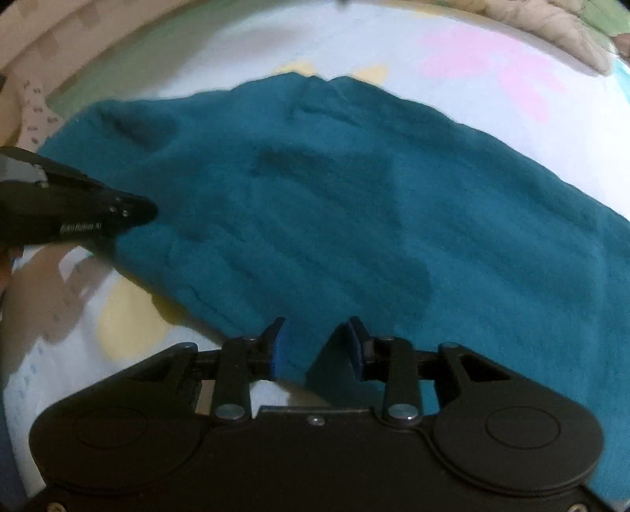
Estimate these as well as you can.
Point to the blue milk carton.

not in this picture

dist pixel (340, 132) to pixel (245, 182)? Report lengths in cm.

approximately 8.2 centimetres

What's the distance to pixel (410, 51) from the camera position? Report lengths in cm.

approximately 32.1 centimetres

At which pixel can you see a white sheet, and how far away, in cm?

(491, 71), 29.8 centimetres

